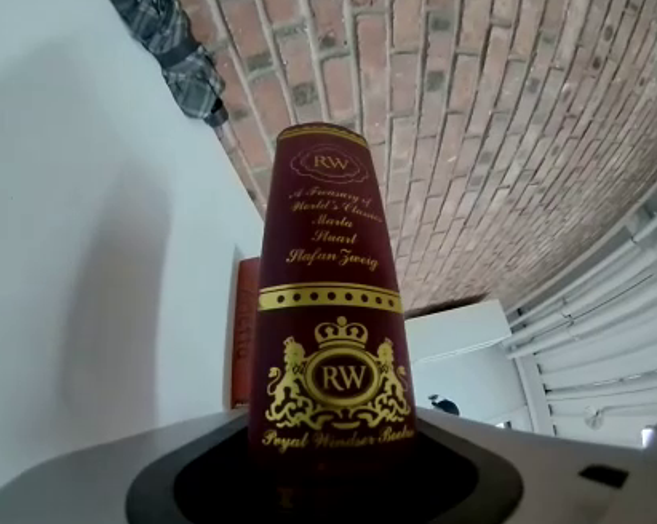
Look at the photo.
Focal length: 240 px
the spot at (534, 333) further than 5 meters from cam
Format: JSON
Answer: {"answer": false}
Estimate depth: the spot at (323, 248). Use m. No need to be exact. Format: JSON
Answer: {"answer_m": 0.09}
Can you tell how far the spot at (262, 136) is from the camera? Use m. No need to be exact. Format: JSON
Answer: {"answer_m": 0.43}
By what amount is the spot at (381, 171) deeper than the spot at (125, 365)? Use m. No need to be exact. Format: JSON
Answer: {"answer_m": 0.42}
Which of the spot at (296, 155) and the spot at (147, 238) is the camera farther from? Format: JSON
Answer: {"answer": "spot at (147, 238)"}
Straight-line distance, the spot at (323, 248) to the spot at (381, 171)? Use m. No need to be exact. Format: JSON
Answer: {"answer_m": 0.52}
